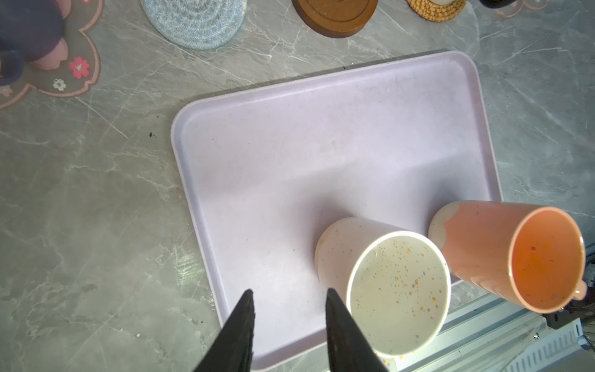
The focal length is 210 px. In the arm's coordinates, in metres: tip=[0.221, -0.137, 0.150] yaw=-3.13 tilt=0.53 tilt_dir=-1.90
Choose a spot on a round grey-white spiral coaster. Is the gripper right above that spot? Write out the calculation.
Round grey-white spiral coaster: at (197, 24)
Going straight down, the gripper lands at: (264, 237)
Offset right in the image: about -0.069 m
Offset up in the image: about 0.208 m
Image right, in the arm's axes = (cos(yaw), sin(yaw)) = (cos(-3.13), sin(-3.13)) = (-1.000, -0.012)
Image up, in the arm's axes = (-sin(yaw), cos(yaw)) = (0.012, -1.000)
Move = offset right * image right + offset up * image up = -0.069 * (-1.000, -0.012) + 0.208 * (0.012, -1.000) = (0.071, -0.207) m
Goal = tip + move = (0.221, -0.137) + (0.071, -0.207) = (0.292, -0.344) m
Distance to move = sqrt(0.071^2 + (-0.207)^2) = 0.219 m
Lined up (within 0.02 m)? 0.219 >= 0.02, so no
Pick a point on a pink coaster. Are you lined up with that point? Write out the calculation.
Pink coaster: at (63, 74)
Going straight down, the gripper lands at: (264, 237)
Offset right in the image: about -0.187 m
Offset up in the image: about 0.150 m
Image right, in the arm's axes = (cos(yaw), sin(yaw)) = (cos(-3.13), sin(-3.13)) = (-1.000, -0.012)
Image up, in the arm's axes = (-sin(yaw), cos(yaw)) = (0.012, -1.000)
Move = offset right * image right + offset up * image up = -0.187 * (-1.000, -0.012) + 0.150 * (0.012, -1.000) = (0.189, -0.148) m
Goal = tip + move = (0.221, -0.137) + (0.189, -0.148) = (0.410, -0.285) m
Distance to move = sqrt(0.189^2 + (-0.148)^2) = 0.240 m
Lined up (within 0.02 m)? 0.240 >= 0.02, so no
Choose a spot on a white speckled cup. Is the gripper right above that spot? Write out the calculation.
White speckled cup: at (383, 265)
Going straight down, the gripper lands at: (264, 237)
Offset right in the image: about 0.133 m
Offset up in the image: about -0.033 m
Image right, in the arm's axes = (cos(yaw), sin(yaw)) = (cos(-3.13), sin(-3.13)) = (-1.000, -0.012)
Image up, in the arm's axes = (-sin(yaw), cos(yaw)) = (0.012, -1.000)
Move = offset right * image right + offset up * image up = 0.133 * (-1.000, -0.012) + (-0.033) * (0.012, -1.000) = (-0.133, 0.031) m
Goal = tip + move = (0.221, -0.137) + (-0.133, 0.031) = (0.088, -0.106) m
Distance to move = sqrt((-0.133)^2 + 0.031^2) = 0.137 m
Lined up (within 0.02 m)? 0.137 >= 0.02, so no
